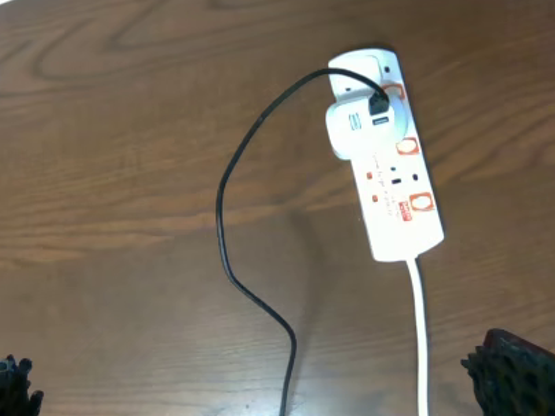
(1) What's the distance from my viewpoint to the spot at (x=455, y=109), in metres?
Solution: approx. 0.454 m
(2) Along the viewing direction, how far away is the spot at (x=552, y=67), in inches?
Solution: approx. 17.6 in
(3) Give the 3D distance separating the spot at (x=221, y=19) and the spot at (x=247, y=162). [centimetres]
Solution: approx. 17.1 cm
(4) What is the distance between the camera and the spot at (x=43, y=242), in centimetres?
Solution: approx. 50.1 cm
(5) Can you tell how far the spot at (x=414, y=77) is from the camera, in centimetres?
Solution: approx. 46.4 cm
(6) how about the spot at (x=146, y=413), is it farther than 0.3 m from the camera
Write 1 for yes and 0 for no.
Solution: 1
